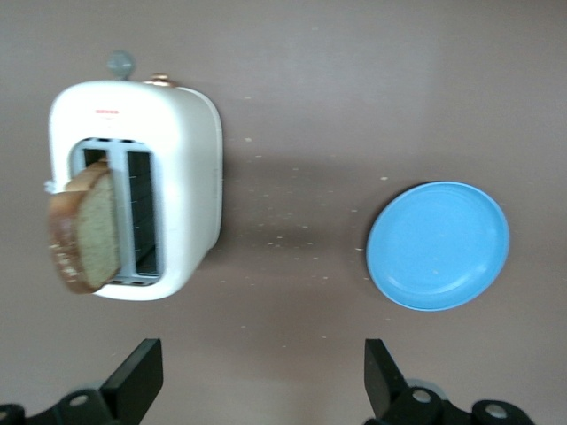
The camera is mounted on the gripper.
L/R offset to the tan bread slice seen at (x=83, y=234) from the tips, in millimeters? Left: 157 mm.
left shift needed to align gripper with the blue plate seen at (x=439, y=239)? Nope.
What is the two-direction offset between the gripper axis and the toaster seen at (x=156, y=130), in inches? Left: 4.3 in, then up: 5.0 in.
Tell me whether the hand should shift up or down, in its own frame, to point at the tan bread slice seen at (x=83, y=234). Up.
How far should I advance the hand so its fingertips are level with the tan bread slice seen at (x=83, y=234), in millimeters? Approx. 120 mm.
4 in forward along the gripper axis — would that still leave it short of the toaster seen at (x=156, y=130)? Yep.
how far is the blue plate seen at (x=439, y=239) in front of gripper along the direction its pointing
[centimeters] Approx. 34.1 cm.
